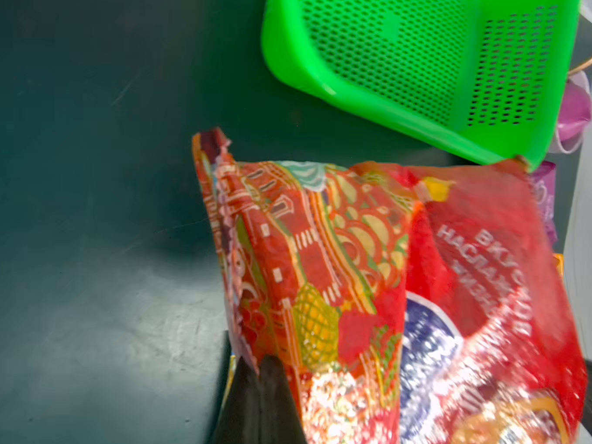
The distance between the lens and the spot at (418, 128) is 25.9 centimeters.
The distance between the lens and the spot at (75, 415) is 21.8 centimeters.
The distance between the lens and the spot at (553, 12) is 36.6 centimeters.
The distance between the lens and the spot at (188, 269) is 25.0 centimeters.
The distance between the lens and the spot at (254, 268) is 8.5 centimeters.
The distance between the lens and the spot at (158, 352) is 24.7 centimeters.
